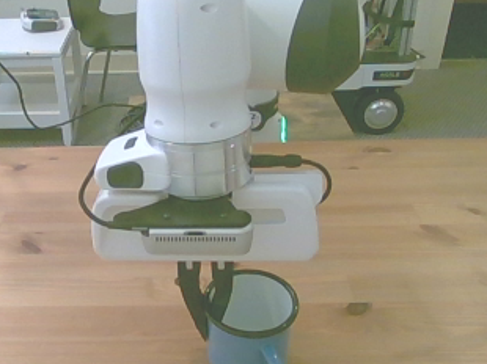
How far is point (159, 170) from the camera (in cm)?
49.0
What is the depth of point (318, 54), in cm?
49.2
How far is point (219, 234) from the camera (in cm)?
53.4
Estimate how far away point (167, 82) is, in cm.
45.4
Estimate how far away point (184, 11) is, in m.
0.428
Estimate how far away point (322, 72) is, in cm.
50.1
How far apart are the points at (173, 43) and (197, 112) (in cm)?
5.5
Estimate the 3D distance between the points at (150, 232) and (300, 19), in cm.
21.8
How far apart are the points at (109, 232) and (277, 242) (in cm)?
14.8
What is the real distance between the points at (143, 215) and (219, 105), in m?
0.129
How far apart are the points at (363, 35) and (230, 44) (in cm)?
13.4
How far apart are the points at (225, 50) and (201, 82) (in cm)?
2.8
